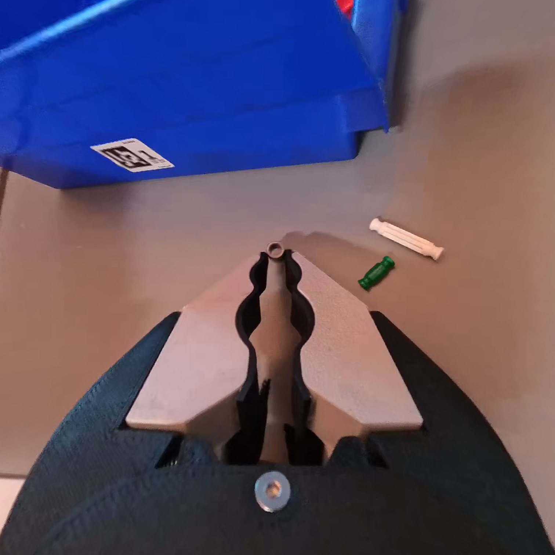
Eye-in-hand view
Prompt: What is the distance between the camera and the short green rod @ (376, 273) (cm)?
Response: 13.4 cm

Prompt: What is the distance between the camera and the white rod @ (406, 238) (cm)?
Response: 13.2 cm

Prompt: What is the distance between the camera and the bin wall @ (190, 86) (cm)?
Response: 11.6 cm

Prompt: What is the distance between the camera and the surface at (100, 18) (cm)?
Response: 9.1 cm

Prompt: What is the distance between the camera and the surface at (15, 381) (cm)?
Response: 22.7 cm

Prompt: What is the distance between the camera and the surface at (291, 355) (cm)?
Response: 14.6 cm

